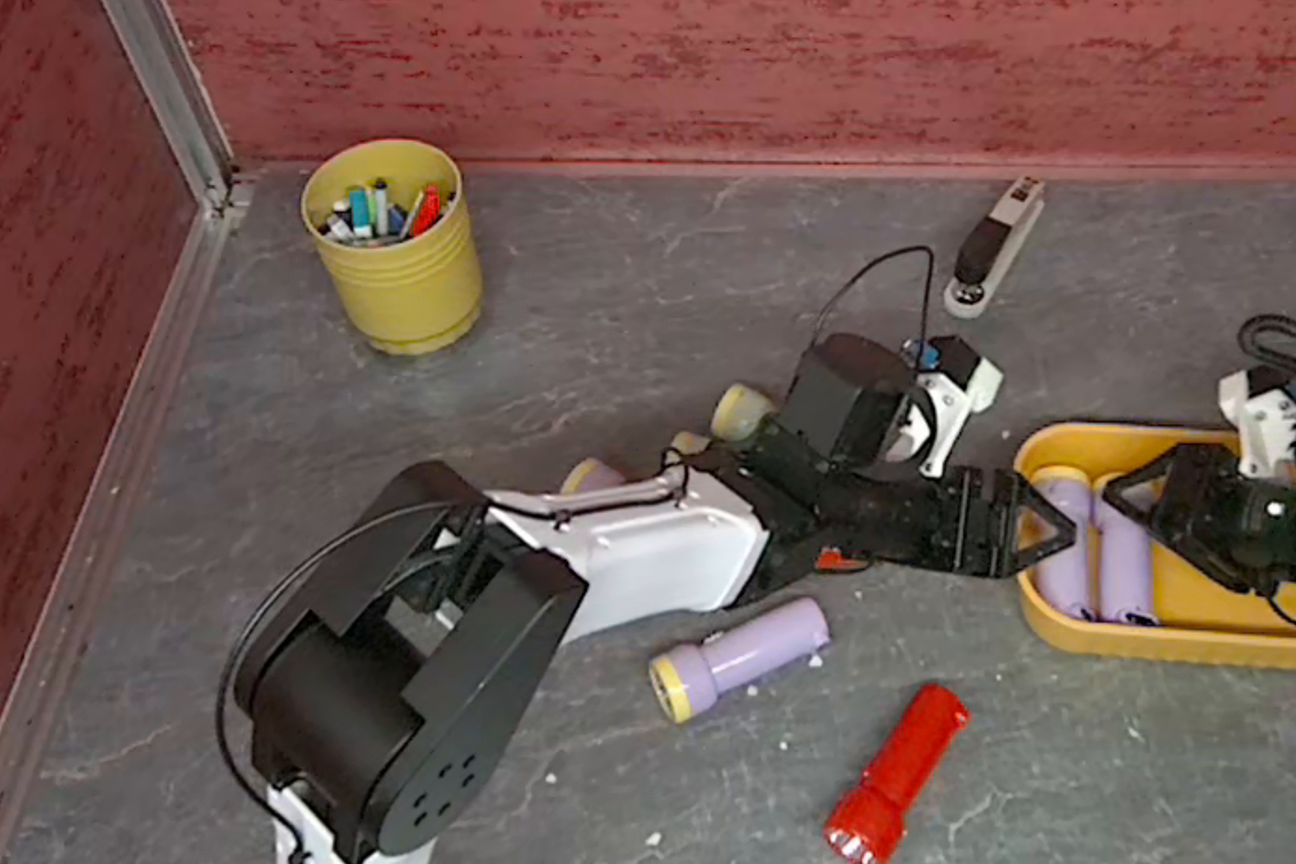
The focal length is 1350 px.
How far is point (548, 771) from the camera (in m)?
0.89
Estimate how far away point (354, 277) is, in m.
1.01
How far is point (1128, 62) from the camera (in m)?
1.17
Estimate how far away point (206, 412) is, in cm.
106.4
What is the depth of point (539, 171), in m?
1.25
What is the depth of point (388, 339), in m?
1.07
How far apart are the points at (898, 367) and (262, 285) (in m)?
0.64
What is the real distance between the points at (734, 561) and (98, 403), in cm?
67.3
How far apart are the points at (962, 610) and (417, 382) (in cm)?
46.8
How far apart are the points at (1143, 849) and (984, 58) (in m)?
0.64
